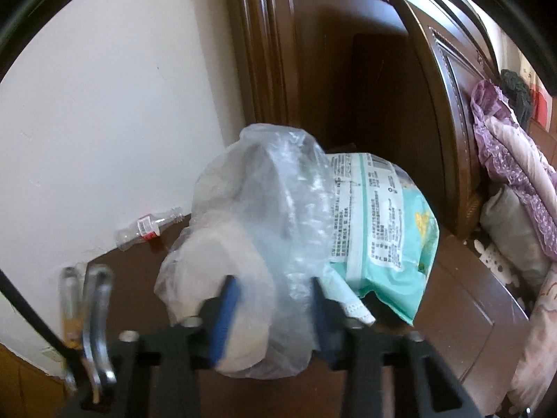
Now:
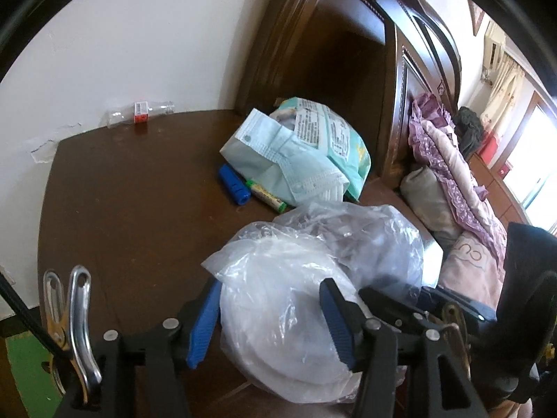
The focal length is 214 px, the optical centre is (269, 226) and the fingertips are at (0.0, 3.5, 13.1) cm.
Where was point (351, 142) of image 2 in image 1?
[406, 215]
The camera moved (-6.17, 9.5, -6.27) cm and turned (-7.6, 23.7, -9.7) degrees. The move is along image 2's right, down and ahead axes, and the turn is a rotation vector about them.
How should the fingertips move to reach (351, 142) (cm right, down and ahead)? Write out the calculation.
Same point in image 1: (406, 215)
Lens distortion: too large to triangulate
Estimated depth ≈ 25.8 cm
Right of the camera ≈ 11.0 cm
Down from the camera ≈ -11.4 cm
Offset = (right, down, depth) - fingertips = (11.0, -11.4, 25.8) - (0.0, 3.5, 13.1) = (11.0, -14.9, 12.7) cm
Would closing now pinch that exact spot? no
